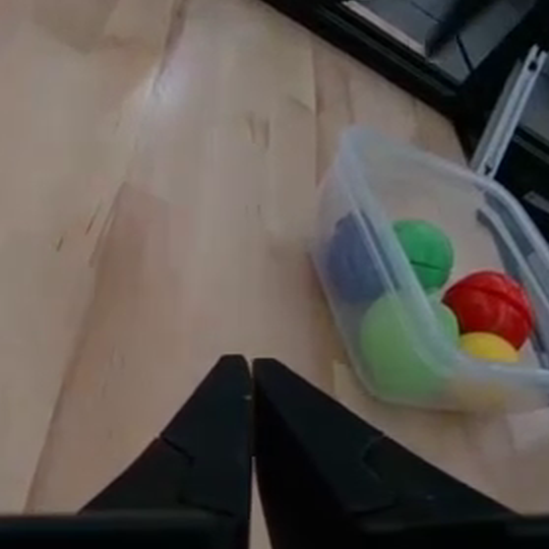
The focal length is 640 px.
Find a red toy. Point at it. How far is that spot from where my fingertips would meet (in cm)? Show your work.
Where the fingertips would meet: pixel (252, 393), depth ≈ 11.0 cm
Red toy: pixel (488, 302), depth ≈ 37.8 cm
Forward = object depth − fingertip depth = 37.8 − 11.0 = 26.8 cm
Right of the fingertips ≈ 16.6 cm
Down from the fingertips ≈ -0.7 cm
Total distance = √(forward² + right² + down²) = √(26.8² + 16.6² + (-0.7)²) = 31.5 cm
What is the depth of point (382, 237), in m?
0.32
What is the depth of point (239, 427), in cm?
7.8
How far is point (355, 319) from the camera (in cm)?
35.2
